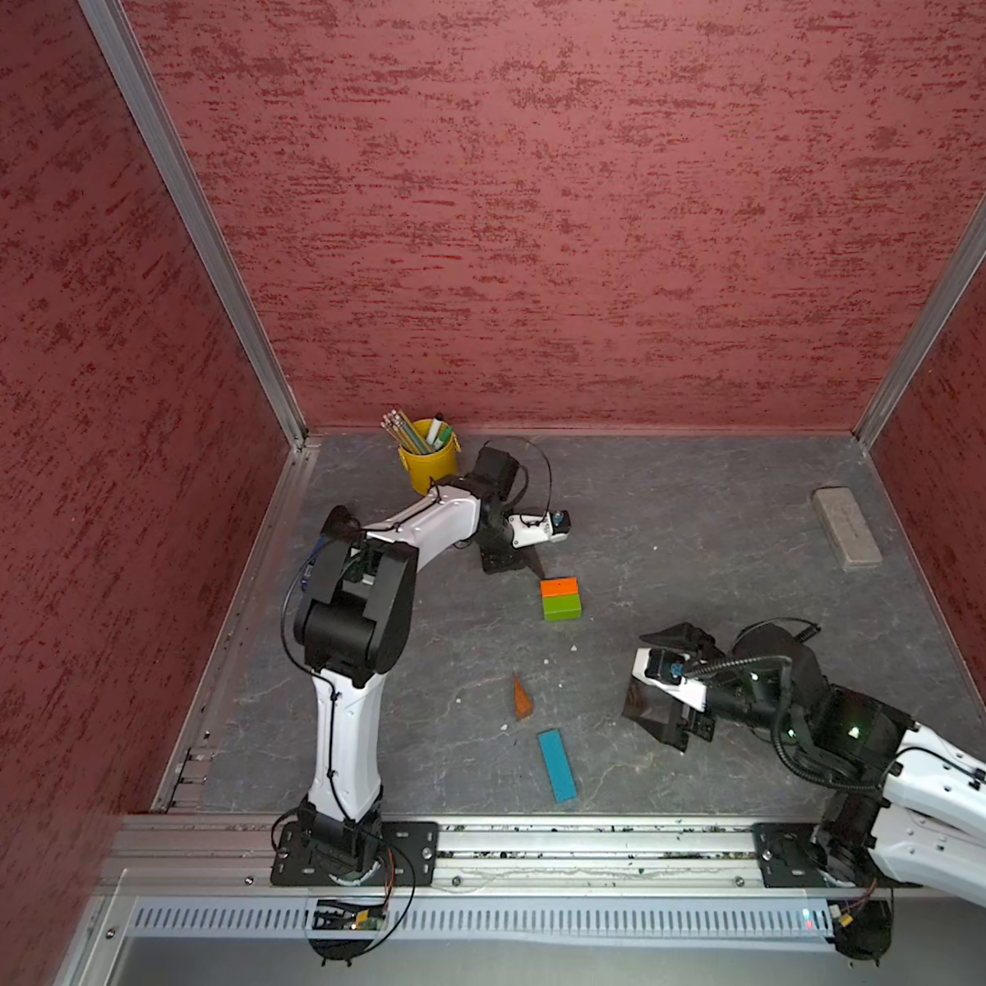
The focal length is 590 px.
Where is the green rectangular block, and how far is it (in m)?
(555, 610), 0.943 m
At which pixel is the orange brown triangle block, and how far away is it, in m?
(524, 705), 0.853 m
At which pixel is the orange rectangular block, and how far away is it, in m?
(556, 586), 0.977 m
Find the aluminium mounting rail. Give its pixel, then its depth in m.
(471, 855), 0.766 m
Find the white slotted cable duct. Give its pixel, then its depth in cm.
(291, 916), 71.6 cm
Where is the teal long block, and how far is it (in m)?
(553, 746), 0.834 m
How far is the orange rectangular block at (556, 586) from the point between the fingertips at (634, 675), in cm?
26.7
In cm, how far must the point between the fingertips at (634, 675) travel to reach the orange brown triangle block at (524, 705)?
19.9
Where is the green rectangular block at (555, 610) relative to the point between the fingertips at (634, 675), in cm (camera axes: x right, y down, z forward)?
-9.9, -4.0, 20.3
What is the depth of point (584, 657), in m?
0.929
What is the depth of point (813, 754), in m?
0.563
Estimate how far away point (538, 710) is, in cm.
87.6
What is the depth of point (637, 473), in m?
1.170
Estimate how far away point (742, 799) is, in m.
0.804
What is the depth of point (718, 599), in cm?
100.1
